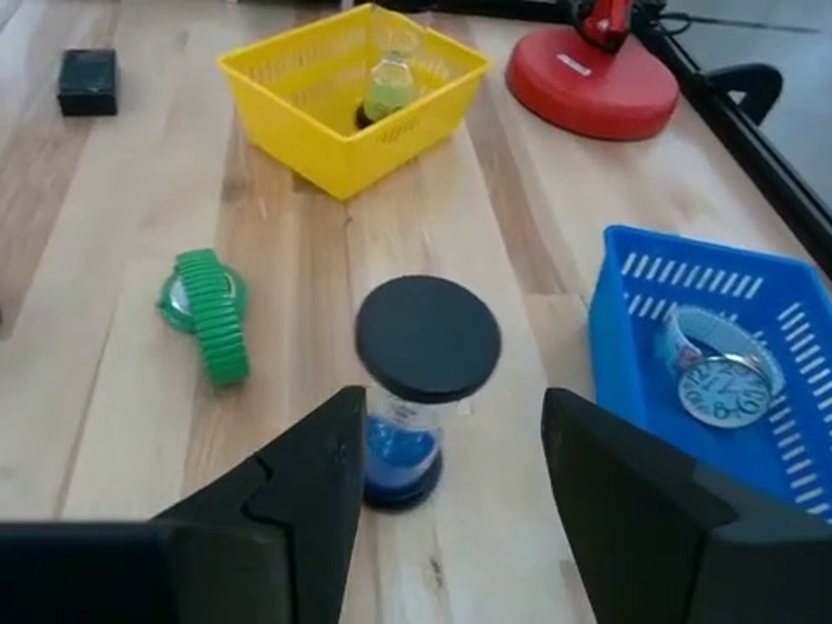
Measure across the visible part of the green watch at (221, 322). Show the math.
True size ~ 5.7 cm
Endpoints: (176, 261), (247, 357)
Apparent size = sqrt((247 - 176)**2 + (357 - 261)**2) = 119 px
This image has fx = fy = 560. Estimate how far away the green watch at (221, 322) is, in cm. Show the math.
Depth = focal length * true size / apparent size = 560 * 5.7 / 119 = 26.8 cm
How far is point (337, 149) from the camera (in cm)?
31.8
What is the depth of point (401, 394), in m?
0.166
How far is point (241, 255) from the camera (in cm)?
31.7
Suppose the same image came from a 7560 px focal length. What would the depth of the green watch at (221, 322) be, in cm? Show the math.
Depth = focal length * true size / apparent size = 7560 * 5.7 / 119 = 362.1 cm
